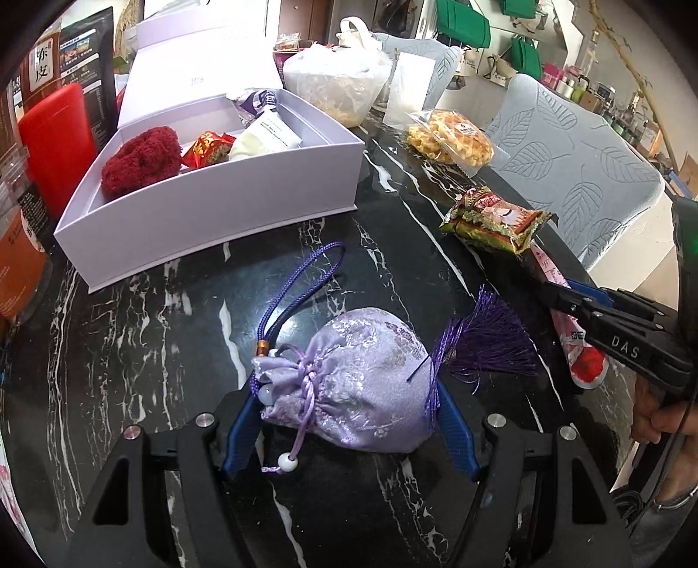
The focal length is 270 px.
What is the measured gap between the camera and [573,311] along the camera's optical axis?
140mm

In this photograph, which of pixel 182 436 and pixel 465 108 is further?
pixel 465 108

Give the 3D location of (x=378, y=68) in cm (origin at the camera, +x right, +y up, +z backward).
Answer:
(4.2, 30.6, -26.3)

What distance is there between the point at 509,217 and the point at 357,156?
0.363ft

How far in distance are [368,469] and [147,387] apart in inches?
4.67

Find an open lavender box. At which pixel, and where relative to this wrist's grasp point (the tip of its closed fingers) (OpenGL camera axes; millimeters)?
[218, 219], offset (-83, 84, -23)

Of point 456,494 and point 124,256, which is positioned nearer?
point 456,494

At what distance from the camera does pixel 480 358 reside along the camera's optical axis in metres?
0.14

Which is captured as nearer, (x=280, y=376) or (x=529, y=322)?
(x=280, y=376)

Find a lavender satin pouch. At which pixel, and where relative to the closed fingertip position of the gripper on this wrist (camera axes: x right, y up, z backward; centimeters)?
(362,393), offset (0.5, 0.2, 4.5)

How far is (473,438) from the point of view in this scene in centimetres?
6.7

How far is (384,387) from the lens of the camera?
88 millimetres

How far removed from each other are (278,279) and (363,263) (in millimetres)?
56

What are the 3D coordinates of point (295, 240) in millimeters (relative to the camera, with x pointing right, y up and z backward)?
(-35, 38, -178)

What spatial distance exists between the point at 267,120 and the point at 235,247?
14.3cm

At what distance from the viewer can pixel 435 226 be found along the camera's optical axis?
0.687 ft

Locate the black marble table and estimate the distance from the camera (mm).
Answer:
(175, 350), 121 mm

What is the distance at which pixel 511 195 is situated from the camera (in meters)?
0.28

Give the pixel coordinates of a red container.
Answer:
(57, 140)

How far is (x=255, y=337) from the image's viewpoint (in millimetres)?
134

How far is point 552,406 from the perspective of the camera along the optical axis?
126 mm
